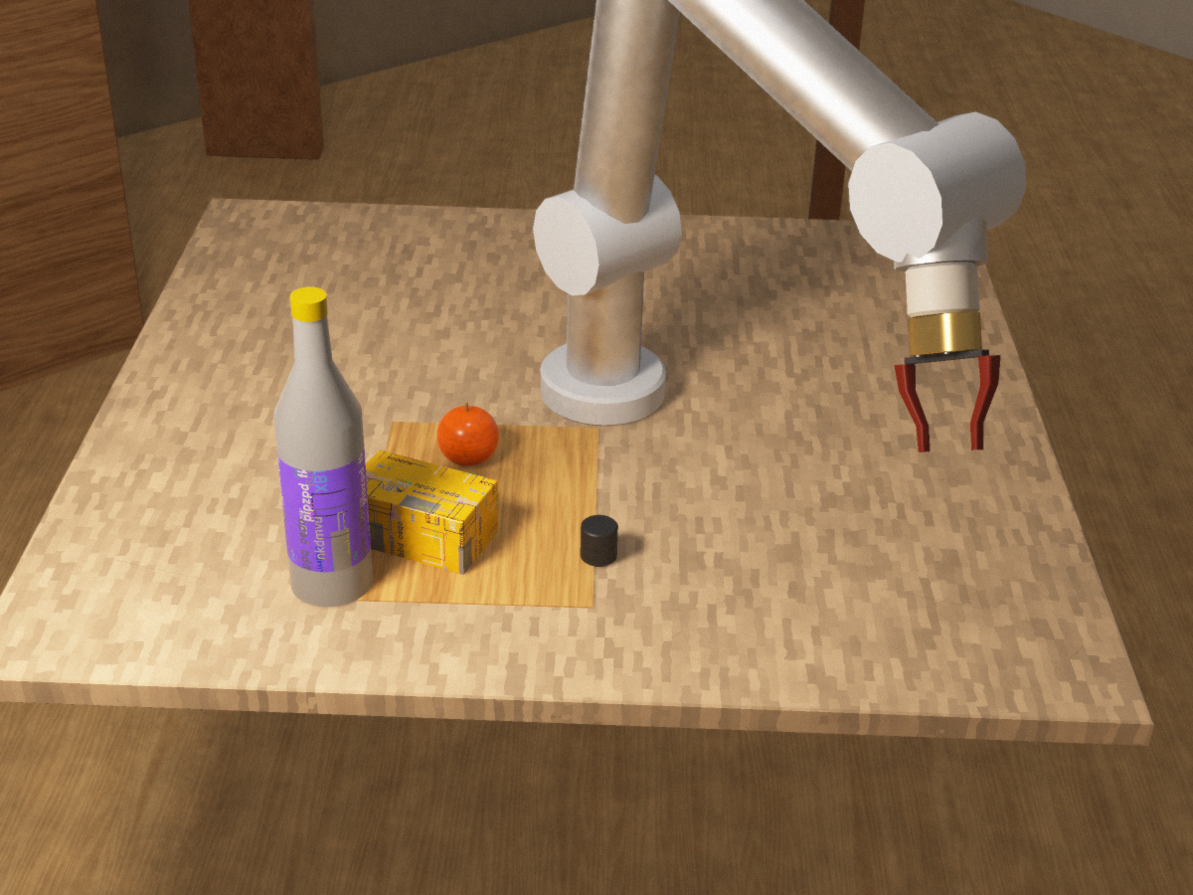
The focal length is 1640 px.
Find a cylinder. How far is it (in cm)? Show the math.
Position in the image: (598, 540)
Opposite edges: (599, 515), (599, 566)
Apparent span = 566 - 515 = 51 px
Physical span: about 4.8 cm
Depth = focal length * physical span / apparent span = 1640 * 4.8 / 51 = 154.4 cm
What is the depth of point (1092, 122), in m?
4.366
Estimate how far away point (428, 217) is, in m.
2.186
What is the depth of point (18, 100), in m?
2.881
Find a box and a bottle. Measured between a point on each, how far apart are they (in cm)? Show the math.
Box: pixel (429, 511), depth: about 152.2 cm
Bottle: pixel (322, 466), depth: about 141.5 cm
Gap in the image plane: about 9.2 cm
Depth gap = 152.2 - 141.5 = 10.7 cm
Distance = sqrt(gap in the image plane^2 + depth gap^2) = sqrt(9.2^2 + 10.7^2) = 14.1 cm
